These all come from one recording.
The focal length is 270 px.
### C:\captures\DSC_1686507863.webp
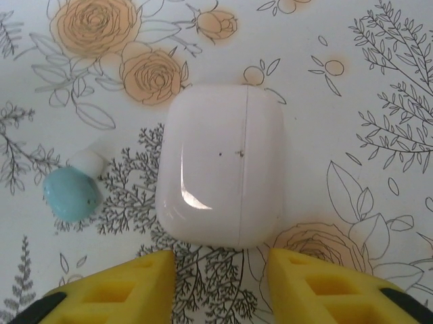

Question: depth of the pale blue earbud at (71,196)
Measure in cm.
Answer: Approximately 9.4 centimetres.

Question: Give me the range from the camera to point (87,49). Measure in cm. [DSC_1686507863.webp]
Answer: Approximately 12.2 centimetres.

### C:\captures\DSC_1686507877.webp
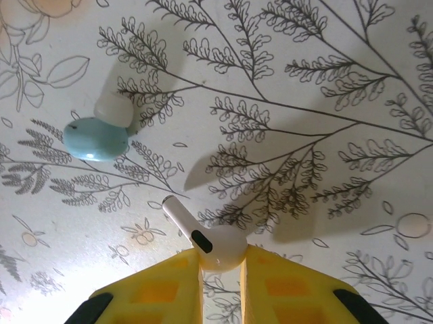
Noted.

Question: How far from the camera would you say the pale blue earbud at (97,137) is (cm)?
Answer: Approximately 8.3 centimetres.

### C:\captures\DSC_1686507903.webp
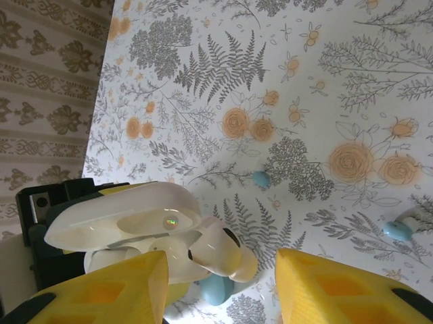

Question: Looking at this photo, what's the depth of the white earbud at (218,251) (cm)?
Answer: Approximately 10.1 centimetres.

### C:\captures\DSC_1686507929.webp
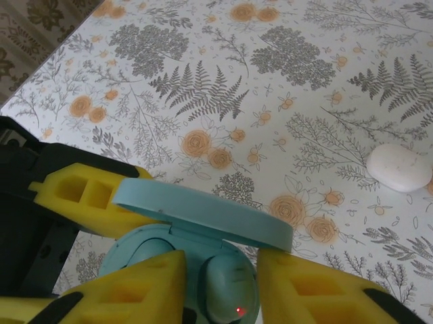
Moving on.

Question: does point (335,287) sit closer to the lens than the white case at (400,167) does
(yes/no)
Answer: Yes.

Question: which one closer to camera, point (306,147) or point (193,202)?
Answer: Point (193,202).

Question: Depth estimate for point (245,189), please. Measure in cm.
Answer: Approximately 32.4 centimetres.

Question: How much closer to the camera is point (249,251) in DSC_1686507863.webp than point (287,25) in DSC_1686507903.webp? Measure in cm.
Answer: 21.0 centimetres.

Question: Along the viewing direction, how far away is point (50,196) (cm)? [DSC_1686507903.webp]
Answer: Approximately 16.3 centimetres.

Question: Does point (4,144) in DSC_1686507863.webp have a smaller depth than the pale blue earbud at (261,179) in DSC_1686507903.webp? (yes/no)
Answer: Yes.

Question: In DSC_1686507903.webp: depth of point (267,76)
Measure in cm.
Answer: Approximately 32.4 centimetres.

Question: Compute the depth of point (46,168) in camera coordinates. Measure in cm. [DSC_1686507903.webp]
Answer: Approximately 59.2 centimetres.

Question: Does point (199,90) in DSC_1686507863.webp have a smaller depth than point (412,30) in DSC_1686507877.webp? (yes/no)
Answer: No.

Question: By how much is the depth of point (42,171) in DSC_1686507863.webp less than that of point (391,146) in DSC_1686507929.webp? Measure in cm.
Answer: 17.2 centimetres.

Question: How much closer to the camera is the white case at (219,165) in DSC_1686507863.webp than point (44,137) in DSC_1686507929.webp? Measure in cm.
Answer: 33.3 centimetres.

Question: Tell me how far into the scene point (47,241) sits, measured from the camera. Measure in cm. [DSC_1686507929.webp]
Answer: Approximately 13.3 centimetres.

